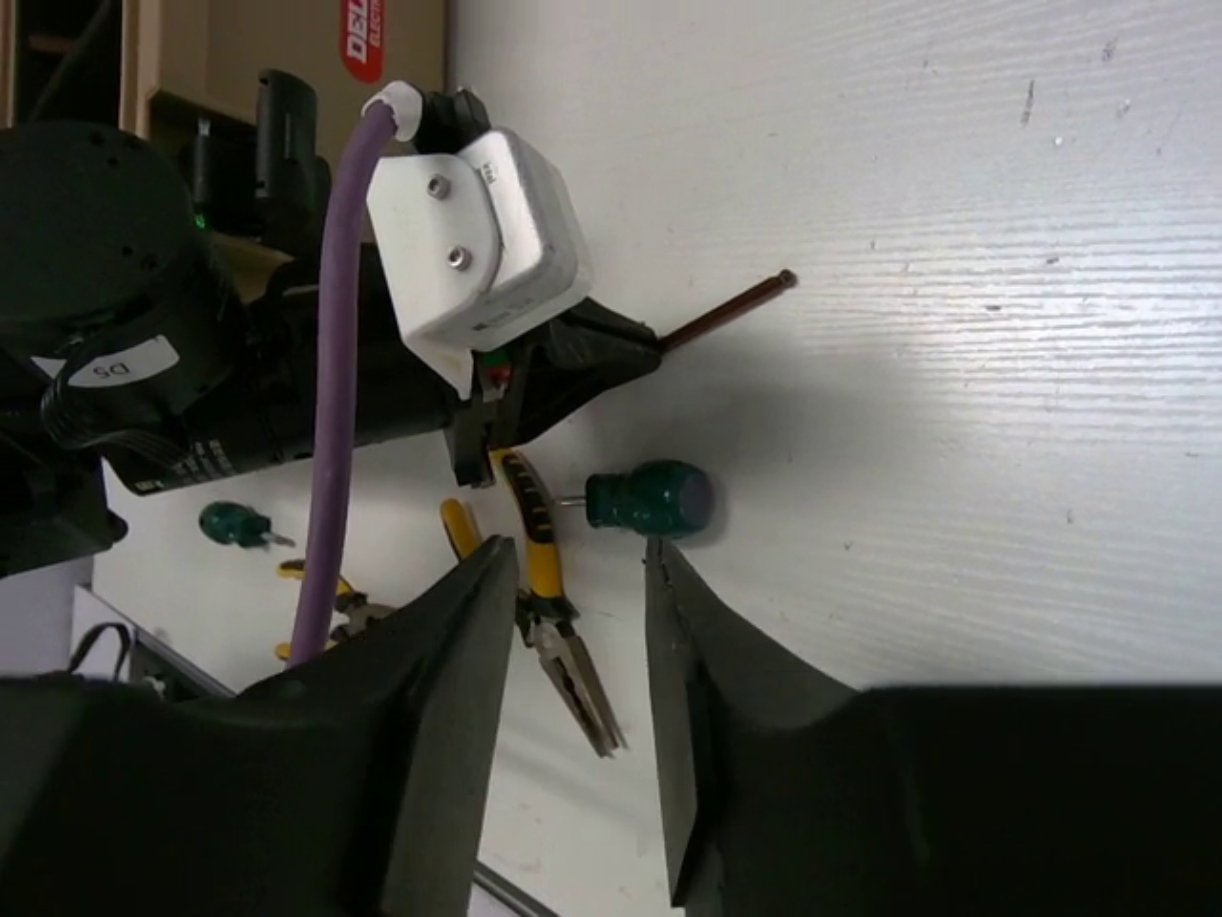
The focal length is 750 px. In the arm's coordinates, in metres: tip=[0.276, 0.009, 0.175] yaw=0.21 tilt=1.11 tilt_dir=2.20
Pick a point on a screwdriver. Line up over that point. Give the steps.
Screwdriver: pixel (663, 497)
Going straight down, the gripper lands at: (879, 541)
Gap right in the picture ≈ -0.077 m
Gap up in the picture ≈ 0.016 m
Picture right, in the arm's axes = (cos(yaw), sin(yaw)) = (cos(0.21), sin(0.21)) = (0.978, 0.208)
Picture up, in the arm's axes = (-sin(yaw), cos(yaw)) = (-0.208, 0.978)
Move = gap right × picture right + gap up × picture up = -0.077 × (0.978, 0.208) + 0.016 × (-0.208, 0.978) = (-0.079, 0.000) m
Target = tip + move = (0.276, 0.009) + (-0.079, 0.000) = (0.197, 0.009) m
Distance to move = √((-0.079)² + 0.000²) = 0.079 m
Lined up before the move (within 0.02 m)? 0.079 ≥ 0.02, so no
